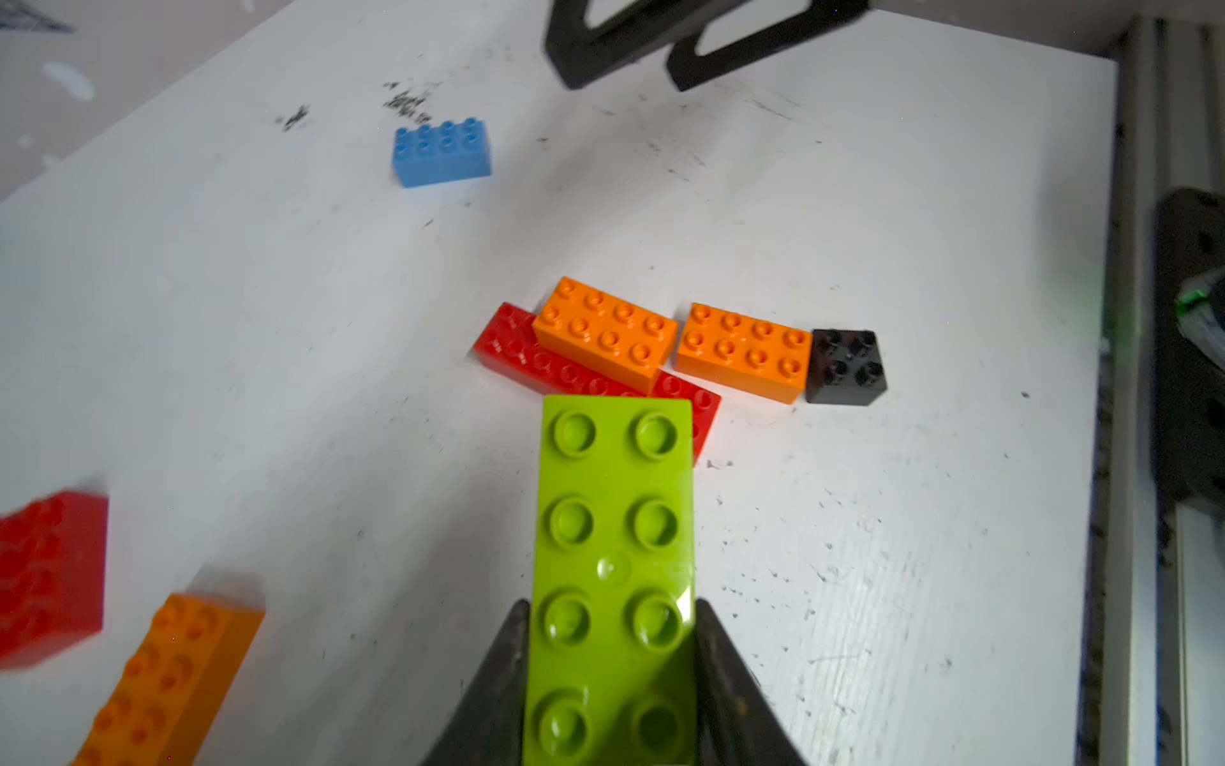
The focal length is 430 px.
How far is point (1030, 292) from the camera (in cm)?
24.8
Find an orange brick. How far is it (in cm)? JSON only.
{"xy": [165, 683], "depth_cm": 16.6}
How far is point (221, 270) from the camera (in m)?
0.28
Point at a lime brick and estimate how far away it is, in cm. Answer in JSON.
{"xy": [612, 532], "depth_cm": 8.4}
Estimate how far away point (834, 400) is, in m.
0.22
